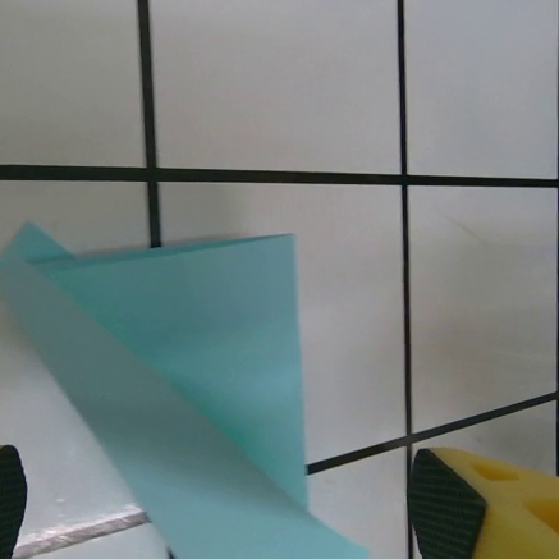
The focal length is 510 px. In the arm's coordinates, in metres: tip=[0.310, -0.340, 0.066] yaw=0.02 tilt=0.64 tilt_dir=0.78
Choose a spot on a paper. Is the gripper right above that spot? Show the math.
Paper: at (168, 346)
Spot straight below the gripper: (122, 401)
Error right in the picture ~ 0.014 m
Error up in the picture ~ 0.015 m
Picture right, in the arm's axes = (cos(yaw), sin(yaw)) = (cos(0.02), sin(0.02)) = (1.000, 0.020)
Picture up, in the arm's axes = (-sin(yaw), cos(yaw)) = (-0.020, 1.000)
Move = error right * picture right + error up * picture up = 0.014 * (1.000, 0.020) + 0.015 * (-0.020, 1.000) = (0.014, 0.015) m
Goal = tip + move = (0.310, -0.340) + (0.014, 0.015) = (0.324, -0.325) m
Distance to move = sqrt(0.014**2 + 0.015**2) = 0.021 m
Lined up (within 0.02 m)? 0.021 >= 0.02, so no
